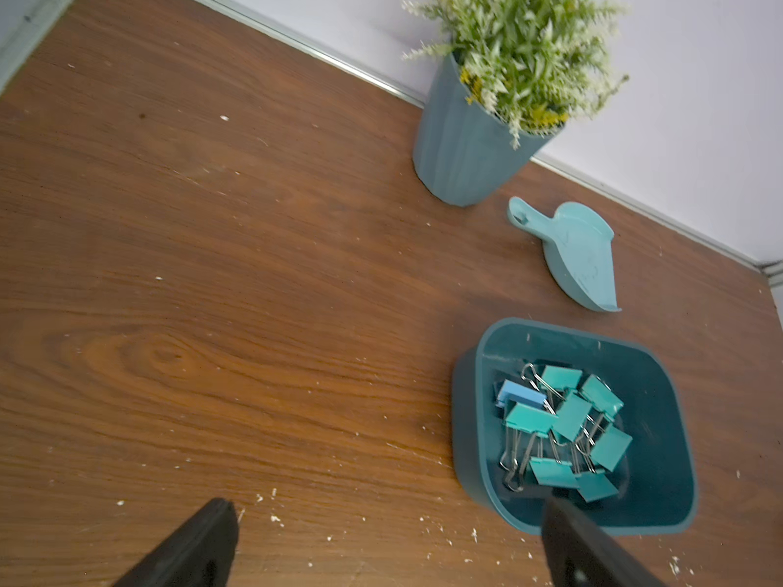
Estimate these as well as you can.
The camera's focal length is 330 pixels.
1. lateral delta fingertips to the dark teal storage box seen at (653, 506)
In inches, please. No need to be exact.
Right: 11 in
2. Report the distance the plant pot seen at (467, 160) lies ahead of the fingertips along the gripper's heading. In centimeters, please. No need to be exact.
30 cm
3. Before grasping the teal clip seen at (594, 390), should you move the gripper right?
Yes
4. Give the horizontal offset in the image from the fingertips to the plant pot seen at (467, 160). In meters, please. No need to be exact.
Right: 0.09 m
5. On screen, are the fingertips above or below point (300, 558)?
Above
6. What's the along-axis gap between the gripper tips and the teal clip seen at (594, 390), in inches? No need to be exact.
9 in
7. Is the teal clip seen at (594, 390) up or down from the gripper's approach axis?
Down
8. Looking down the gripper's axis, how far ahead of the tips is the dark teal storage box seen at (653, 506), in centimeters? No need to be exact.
15 cm
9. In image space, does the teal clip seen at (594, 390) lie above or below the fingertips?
Above
